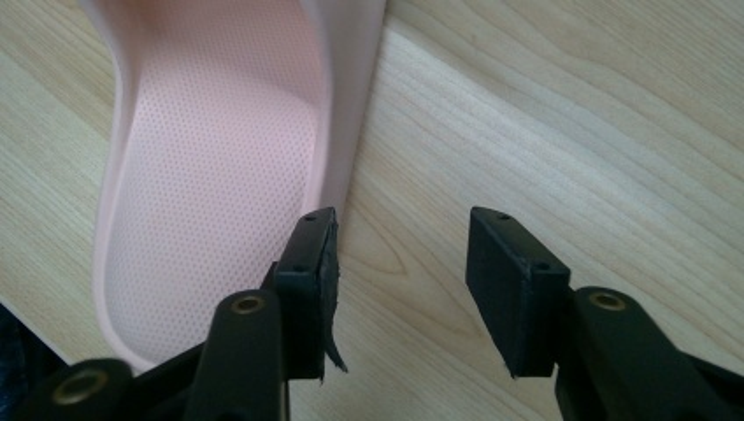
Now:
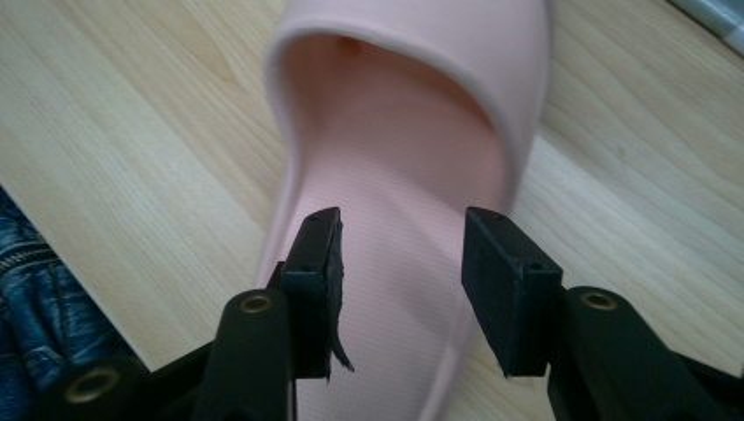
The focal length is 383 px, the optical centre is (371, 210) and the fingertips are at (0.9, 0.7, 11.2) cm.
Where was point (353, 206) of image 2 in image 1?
[195, 119]
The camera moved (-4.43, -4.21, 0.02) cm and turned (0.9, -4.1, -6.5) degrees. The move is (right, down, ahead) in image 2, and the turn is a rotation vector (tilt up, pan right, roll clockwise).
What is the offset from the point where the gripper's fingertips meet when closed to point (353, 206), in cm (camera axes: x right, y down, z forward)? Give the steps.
Same point in image 1: (195, 119)
Lens distortion: small
Without the rotation = (195, 119) rotated by (-0.9, 4.1, 6.5) degrees = (238, 111)
Parallax in x = 238 - 353 = -115 px
Pixels from centre = 238 - 371 = -133 px
Depth = (focal length * move right - pixels from centre * move ahead) / parallax = (383 * (-4.43) - (-133) * 0.02) / (-115) = (-1696.69 - (-2.66)) / (-115) = -1694.03 / (-115) = 14.7 cm
Right of the camera = (x - centre x) * depth / focal length = (353 - 371) * 14.7 / 383 = -0.7 cm
Down from the camera = (y - centre y) * depth / focal length = (206 - 210) * 14.7 / 383 = -0.2 cm
From the fingertips = (right, down, depth) - fingertips = (-0.7, -0.2, 14.7) - (0.9, 0.7, 11.2) = (-1.6, -0.9, 3.5) cm
Between the fingers? no
